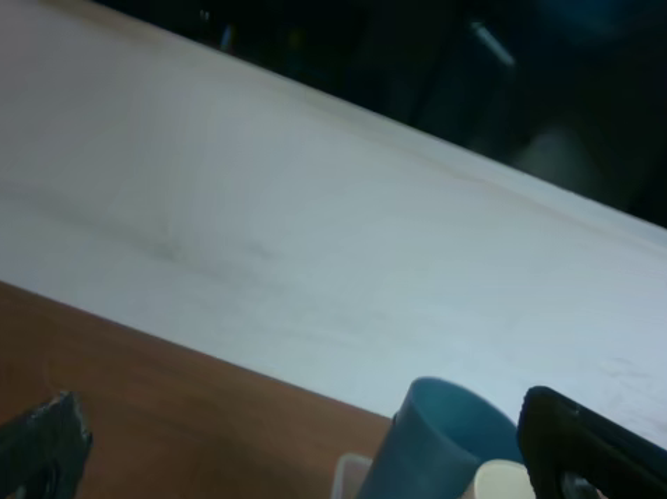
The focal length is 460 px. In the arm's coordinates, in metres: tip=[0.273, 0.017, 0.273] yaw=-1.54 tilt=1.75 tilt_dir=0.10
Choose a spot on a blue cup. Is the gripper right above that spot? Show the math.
Blue cup: pixel (478, 439)
Where the gripper would land: below the image
Gap right in the image ~ 0.176 m
Gap up in the image ~ 0.205 m
Image right, in the arm's axes = (cos(yaw), sin(yaw)) = (cos(-1.54), sin(-1.54)) = (0.031, -1.000)
Image up, in the arm's axes = (-sin(yaw), cos(yaw)) = (1.000, 0.031)
Move = gap right * image right + gap up * image up = 0.176 * (0.031, -1.000) + 0.205 * (1.000, 0.031) = (0.210, -0.170) m
New position = tip + move = (0.273, 0.017) + (0.210, -0.170) = (0.483, -0.153) m
Length of the move = sqrt(0.210**2 + (-0.170)**2) = 0.270 m
Lined up (within 0.02 m)? 0.270 >= 0.02, so no
